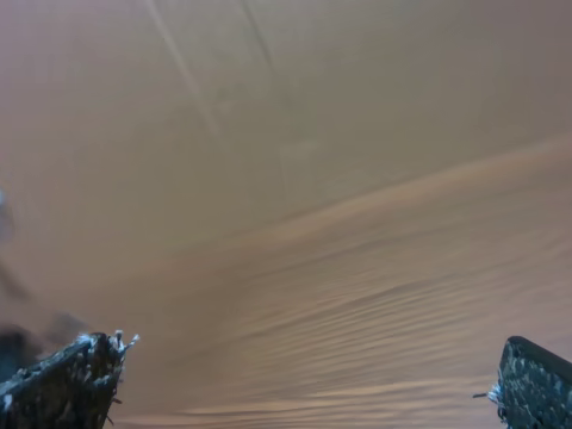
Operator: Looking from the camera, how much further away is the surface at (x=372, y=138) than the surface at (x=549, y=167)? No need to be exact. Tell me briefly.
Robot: The surface at (x=372, y=138) is 14 cm farther back.
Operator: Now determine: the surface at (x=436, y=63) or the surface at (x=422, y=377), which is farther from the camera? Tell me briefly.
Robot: I'd go with the surface at (x=436, y=63).
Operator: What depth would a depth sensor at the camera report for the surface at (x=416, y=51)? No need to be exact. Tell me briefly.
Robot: Around 52 cm.
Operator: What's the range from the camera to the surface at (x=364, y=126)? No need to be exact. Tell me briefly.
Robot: About 58 cm.
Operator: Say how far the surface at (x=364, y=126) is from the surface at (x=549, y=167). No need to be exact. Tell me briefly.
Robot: ~26 cm
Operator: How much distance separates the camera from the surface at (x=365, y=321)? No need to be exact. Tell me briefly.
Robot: Around 37 cm.
